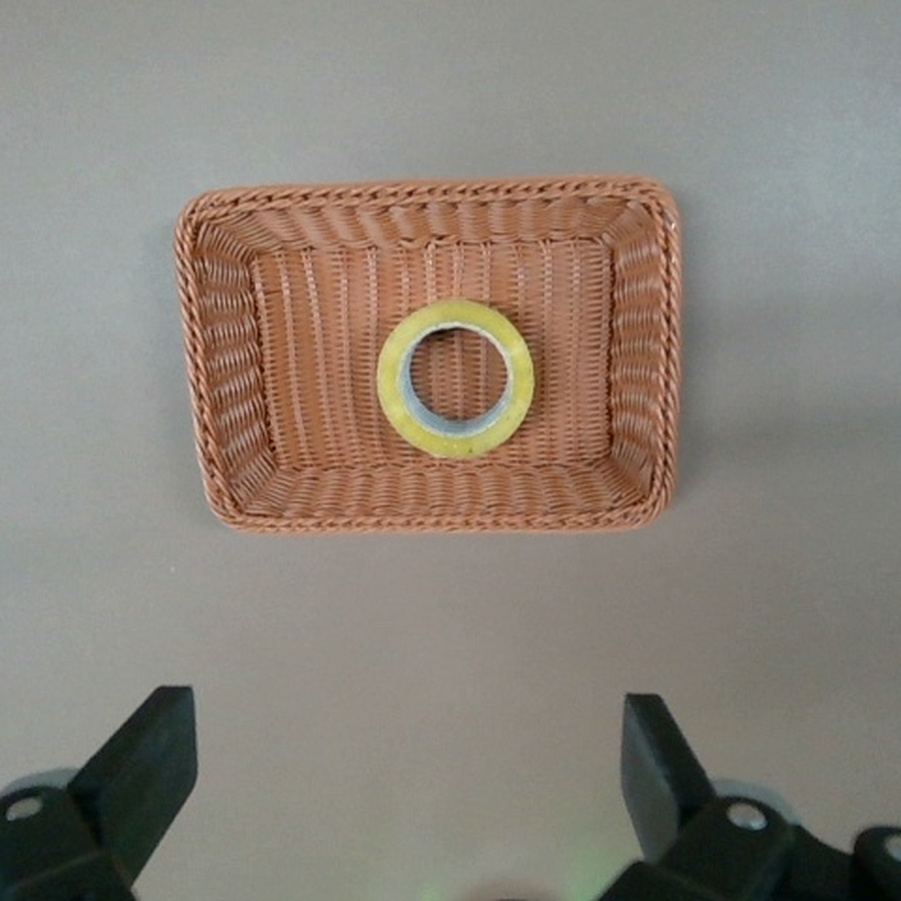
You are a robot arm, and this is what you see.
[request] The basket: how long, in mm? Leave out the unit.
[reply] 345
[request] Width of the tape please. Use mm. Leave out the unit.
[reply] 113
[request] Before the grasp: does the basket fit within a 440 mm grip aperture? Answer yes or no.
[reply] yes
